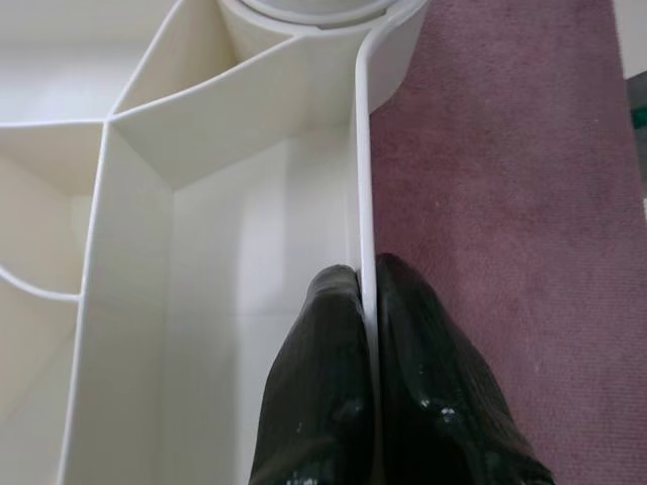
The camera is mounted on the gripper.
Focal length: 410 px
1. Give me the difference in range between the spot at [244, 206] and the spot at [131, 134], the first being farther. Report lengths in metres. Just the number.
0.023
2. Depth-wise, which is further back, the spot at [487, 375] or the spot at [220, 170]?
spot at [220, 170]
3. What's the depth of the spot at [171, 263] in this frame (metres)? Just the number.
0.155
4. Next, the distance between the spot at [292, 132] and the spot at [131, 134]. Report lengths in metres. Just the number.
0.058
